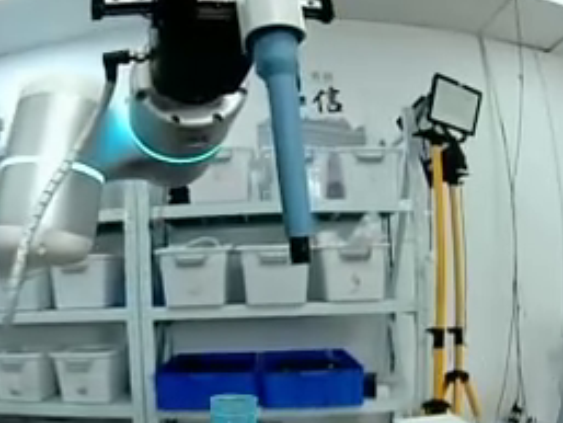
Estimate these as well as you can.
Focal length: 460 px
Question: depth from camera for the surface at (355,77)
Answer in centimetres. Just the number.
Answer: 261

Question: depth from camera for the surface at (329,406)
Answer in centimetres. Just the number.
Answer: 170

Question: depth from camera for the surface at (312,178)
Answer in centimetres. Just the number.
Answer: 198

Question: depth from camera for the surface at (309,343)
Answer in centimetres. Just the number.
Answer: 235

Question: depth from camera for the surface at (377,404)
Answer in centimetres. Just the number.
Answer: 176

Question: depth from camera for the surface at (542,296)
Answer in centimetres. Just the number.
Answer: 249

